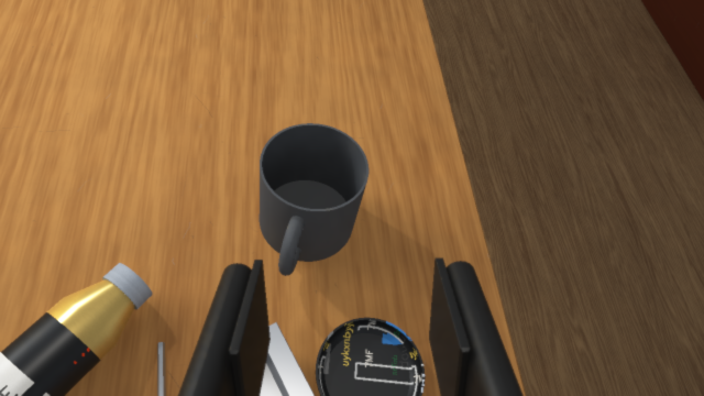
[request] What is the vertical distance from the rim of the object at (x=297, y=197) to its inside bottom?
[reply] 2.7 inches
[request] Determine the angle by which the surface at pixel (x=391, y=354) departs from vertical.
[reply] 90 deg
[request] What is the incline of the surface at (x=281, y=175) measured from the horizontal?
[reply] 90 deg
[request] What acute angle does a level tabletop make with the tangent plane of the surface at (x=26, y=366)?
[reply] 11 deg
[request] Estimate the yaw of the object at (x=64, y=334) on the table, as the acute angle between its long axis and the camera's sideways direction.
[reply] 56 deg
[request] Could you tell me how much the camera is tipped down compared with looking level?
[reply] 55 deg
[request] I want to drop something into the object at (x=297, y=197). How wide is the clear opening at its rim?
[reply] 2.8 inches
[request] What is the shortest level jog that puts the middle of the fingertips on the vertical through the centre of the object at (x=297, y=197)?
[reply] 6.7 inches
